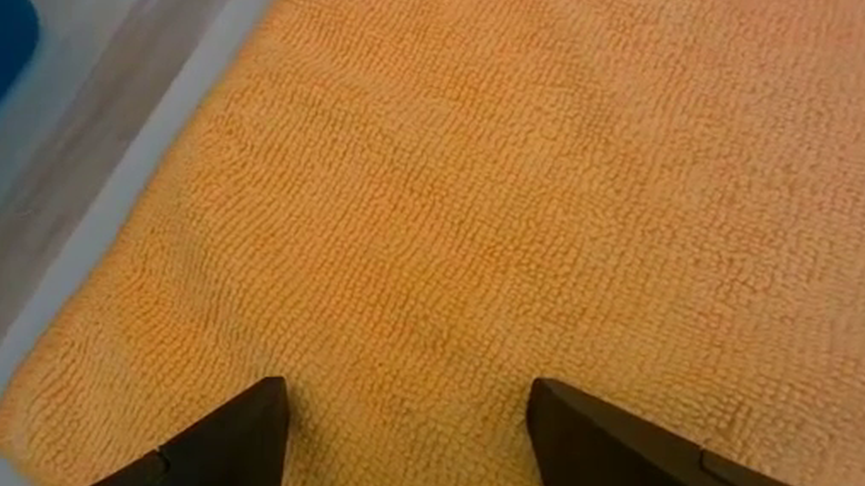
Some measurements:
the orange cloth at x=495, y=190 left/right of gripper ... Right
the orange cloth at x=495, y=190 vert. offset from the gripper axis, wrist cam ... Up: 0.039 metres
the orange cloth at x=495, y=190 z distance from camera ... 0.115 metres
